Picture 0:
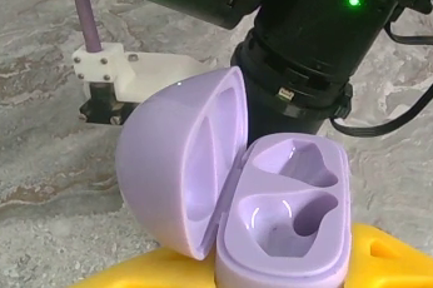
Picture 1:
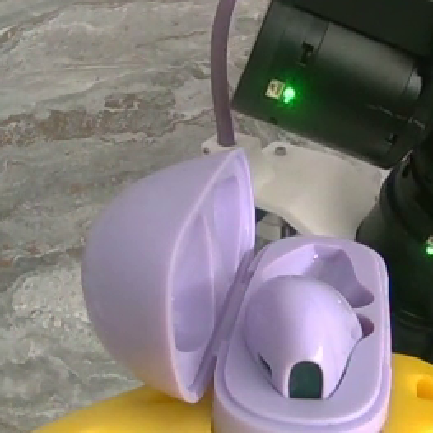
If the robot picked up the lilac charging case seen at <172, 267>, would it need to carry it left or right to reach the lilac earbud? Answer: Right.
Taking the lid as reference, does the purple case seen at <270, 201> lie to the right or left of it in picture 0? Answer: Right.
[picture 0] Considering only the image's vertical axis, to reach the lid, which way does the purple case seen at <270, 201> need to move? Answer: Up.
